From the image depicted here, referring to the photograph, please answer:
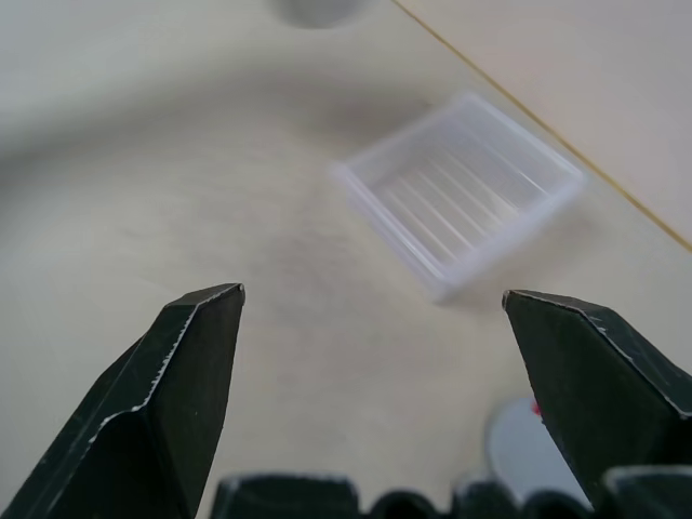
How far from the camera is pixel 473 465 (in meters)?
0.198

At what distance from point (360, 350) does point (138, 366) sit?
17.2 cm

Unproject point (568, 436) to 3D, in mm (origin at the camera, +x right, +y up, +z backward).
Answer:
(42, -33, -79)

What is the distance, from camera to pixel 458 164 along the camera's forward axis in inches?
11.21

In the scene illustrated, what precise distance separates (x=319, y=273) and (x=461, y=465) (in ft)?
0.408

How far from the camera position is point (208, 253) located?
263 mm

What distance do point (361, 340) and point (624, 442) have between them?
0.169 m

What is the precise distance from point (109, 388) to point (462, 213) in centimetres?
23.8

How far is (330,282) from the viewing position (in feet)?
0.821

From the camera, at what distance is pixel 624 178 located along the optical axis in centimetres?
28.7

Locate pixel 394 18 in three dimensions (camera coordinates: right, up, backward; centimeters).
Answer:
(5.0, 22.3, -39.4)

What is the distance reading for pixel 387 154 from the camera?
290 millimetres

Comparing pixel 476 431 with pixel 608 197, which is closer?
pixel 476 431

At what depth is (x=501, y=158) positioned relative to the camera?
286 millimetres

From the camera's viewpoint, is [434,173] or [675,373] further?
[434,173]

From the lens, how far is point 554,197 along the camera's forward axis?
9.81 inches

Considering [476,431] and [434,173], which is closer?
[476,431]

